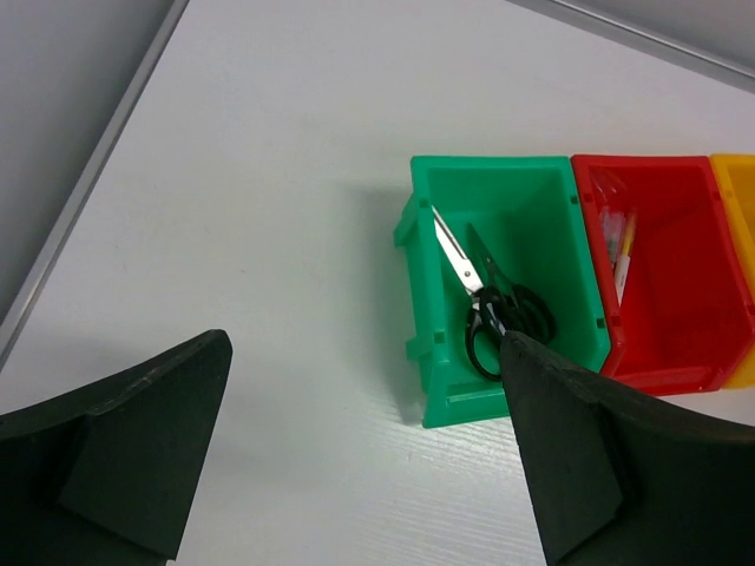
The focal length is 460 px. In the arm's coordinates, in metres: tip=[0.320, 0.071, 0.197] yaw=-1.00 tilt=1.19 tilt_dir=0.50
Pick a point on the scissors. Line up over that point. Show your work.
Scissors: at (504, 305)
Where the gripper would land: (328, 390)
Error right in the picture ≈ 0.122 m
Error up in the picture ≈ 0.057 m
Picture right, in the arm's axes = (cos(yaw), sin(yaw)) = (cos(-1.00), sin(-1.00)) = (0.540, -0.841)
Picture up, in the arm's axes = (-sin(yaw), cos(yaw)) = (0.841, 0.540)
Move = error right × picture right + error up × picture up = 0.122 × (0.540, -0.841) + 0.057 × (0.841, 0.540) = (0.114, -0.072) m
Goal = tip + move = (0.320, 0.071) + (0.114, -0.072) = (0.434, -0.001) m
Distance to move = √(0.114² + (-0.072)²) = 0.135 m
Lined up to begin with (within 0.02 m)? 0.135 ≥ 0.02, so no
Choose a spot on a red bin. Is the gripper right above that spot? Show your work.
Red bin: at (682, 324)
Where the gripper would land: (328, 390)
Error right in the picture ≈ 0.273 m
Error up in the picture ≈ 0.049 m
Picture right, in the arm's axes = (cos(yaw), sin(yaw)) = (cos(-1.00), sin(-1.00)) = (0.540, -0.841)
Picture up, in the arm's axes = (-sin(yaw), cos(yaw)) = (0.841, 0.540)
Move = error right × picture right + error up × picture up = 0.273 × (0.540, -0.841) + 0.049 × (0.841, 0.540) = (0.189, -0.203) m
Goal = tip + move = (0.320, 0.071) + (0.189, -0.203) = (0.509, -0.132) m
Distance to move = √(0.189² + (-0.203)²) = 0.277 m
Lined up (within 0.02 m)? 0.277 ≥ 0.02, so no
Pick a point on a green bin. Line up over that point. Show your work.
Green bin: at (520, 201)
Where the gripper would land: (328, 390)
Error right in the picture ≈ 0.142 m
Error up in the picture ≈ 0.142 m
Picture right, in the arm's axes = (cos(yaw), sin(yaw)) = (cos(-1.00), sin(-1.00)) = (0.540, -0.841)
Picture up, in the arm's axes = (-sin(yaw), cos(yaw)) = (0.841, 0.540)
Move = error right × picture right + error up × picture up = 0.142 × (0.540, -0.841) + 0.142 × (0.841, 0.540) = (0.196, -0.043) m
Goal = tip + move = (0.320, 0.071) + (0.196, -0.043) = (0.516, 0.028) m
Distance to move = √(0.196² + (-0.043)²) = 0.201 m
Lined up to begin with (within 0.02 m)? 0.201 ≥ 0.02, so no
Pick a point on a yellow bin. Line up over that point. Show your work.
Yellow bin: at (735, 170)
Where the gripper would land: (328, 390)
Error right in the picture ≈ 0.302 m
Error up in the picture ≈ 0.161 m
Picture right, in the arm's axes = (cos(yaw), sin(yaw)) = (cos(-1.00), sin(-1.00)) = (0.540, -0.841)
Picture up, in the arm's axes = (-sin(yaw), cos(yaw)) = (0.841, 0.540)
Move = error right × picture right + error up × picture up = 0.302 × (0.540, -0.841) + 0.161 × (0.841, 0.540) = (0.298, -0.167) m
Goal = tip + move = (0.320, 0.071) + (0.298, -0.167) = (0.618, -0.096) m
Distance to move = √(0.298² + (-0.167)²) = 0.342 m
Lined up to begin with (within 0.02 m)? 0.342 ≥ 0.02, so no
